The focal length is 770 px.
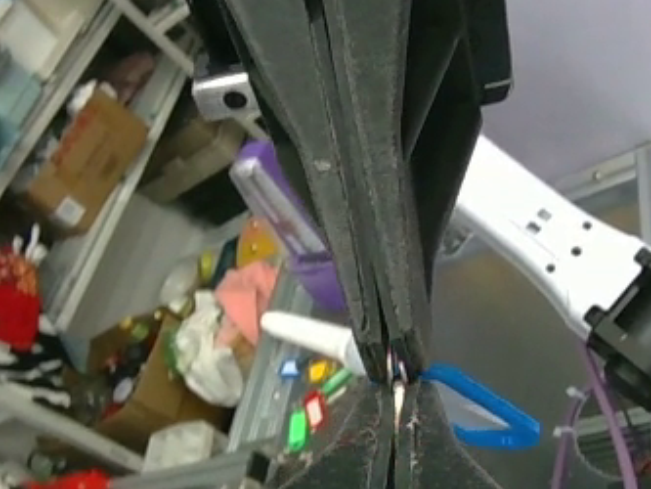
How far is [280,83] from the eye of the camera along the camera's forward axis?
137mm

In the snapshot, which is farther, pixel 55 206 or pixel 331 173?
pixel 55 206

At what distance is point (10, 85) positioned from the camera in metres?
2.192

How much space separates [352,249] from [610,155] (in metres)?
0.673

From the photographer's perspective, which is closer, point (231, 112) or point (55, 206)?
point (231, 112)

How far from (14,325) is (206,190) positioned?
3.786 ft

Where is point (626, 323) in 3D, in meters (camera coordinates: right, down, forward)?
(0.175, 0.046, 0.427)

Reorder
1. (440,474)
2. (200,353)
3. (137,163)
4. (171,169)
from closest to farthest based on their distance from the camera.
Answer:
(440,474) → (200,353) → (137,163) → (171,169)

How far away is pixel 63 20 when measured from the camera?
2478mm

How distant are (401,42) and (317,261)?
725 mm

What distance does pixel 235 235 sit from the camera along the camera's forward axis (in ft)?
8.774

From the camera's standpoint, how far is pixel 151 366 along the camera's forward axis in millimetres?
2110

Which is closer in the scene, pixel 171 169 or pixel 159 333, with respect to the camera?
pixel 159 333

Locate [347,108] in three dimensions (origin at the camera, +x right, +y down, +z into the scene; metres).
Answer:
(0.004, -0.023, 0.136)

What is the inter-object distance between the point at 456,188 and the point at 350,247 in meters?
0.047

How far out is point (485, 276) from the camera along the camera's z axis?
0.758m

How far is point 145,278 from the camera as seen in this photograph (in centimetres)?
272.5

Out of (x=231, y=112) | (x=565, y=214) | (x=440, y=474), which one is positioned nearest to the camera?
(x=440, y=474)

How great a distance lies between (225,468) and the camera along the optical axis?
820 mm

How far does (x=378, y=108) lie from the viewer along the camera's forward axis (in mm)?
134

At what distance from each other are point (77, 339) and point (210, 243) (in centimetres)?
83.5

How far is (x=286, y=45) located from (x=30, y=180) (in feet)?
7.170

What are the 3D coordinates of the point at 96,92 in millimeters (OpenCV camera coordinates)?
(-654, -436, 2371)
